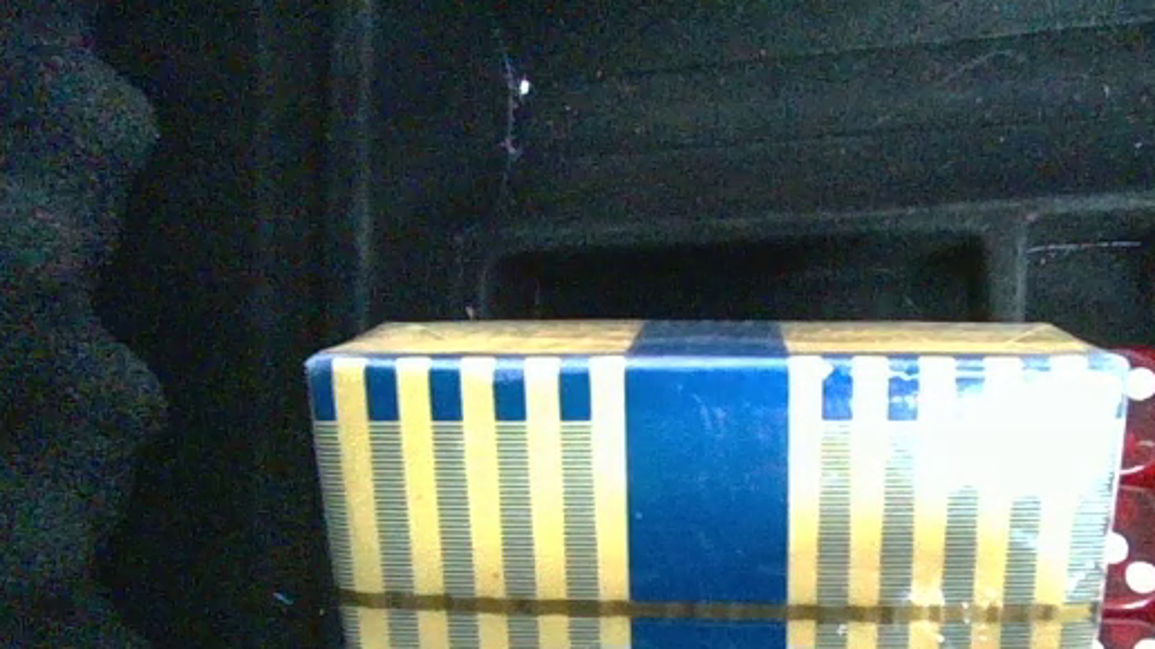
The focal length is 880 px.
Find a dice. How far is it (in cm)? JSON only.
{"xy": [1144, 542], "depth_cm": 10.3}
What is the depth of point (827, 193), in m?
0.125
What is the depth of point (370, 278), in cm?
10.9
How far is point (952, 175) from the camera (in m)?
0.122
